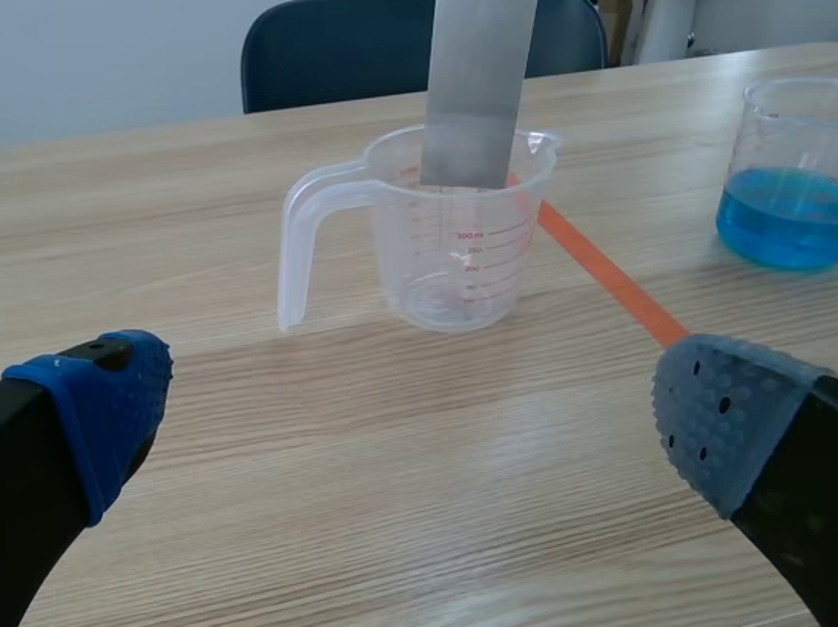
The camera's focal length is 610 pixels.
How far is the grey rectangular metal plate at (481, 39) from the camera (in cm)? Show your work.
Actual size ~ 4.0 cm
Edges: (430, 82), (518, 90)
Size in the image = sqrt((518 - 430)**2 + (90 - 82)**2) = 88 px
Distance from the camera = focal length * actual size / size in the image = 610 * 4.0 / 88 = 27.7 cm
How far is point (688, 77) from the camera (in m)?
0.652
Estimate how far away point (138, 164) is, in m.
0.544
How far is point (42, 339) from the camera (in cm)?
34.8
